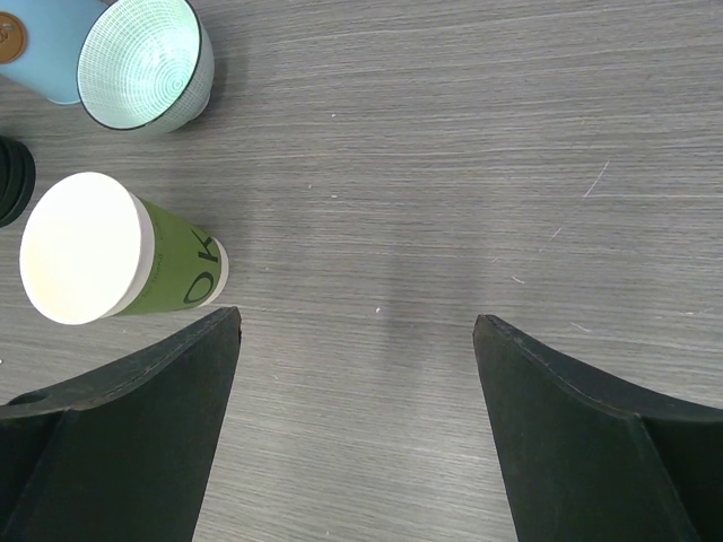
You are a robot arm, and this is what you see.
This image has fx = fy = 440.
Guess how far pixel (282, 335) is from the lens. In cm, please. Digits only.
32.8

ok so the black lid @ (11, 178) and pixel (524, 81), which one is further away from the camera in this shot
black lid @ (11, 178)

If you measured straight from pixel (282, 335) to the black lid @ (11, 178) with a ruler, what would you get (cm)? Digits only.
30.1

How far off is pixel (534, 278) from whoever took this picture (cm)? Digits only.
28.4

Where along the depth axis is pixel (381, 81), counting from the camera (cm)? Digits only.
33.1

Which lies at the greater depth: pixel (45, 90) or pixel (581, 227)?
pixel (45, 90)

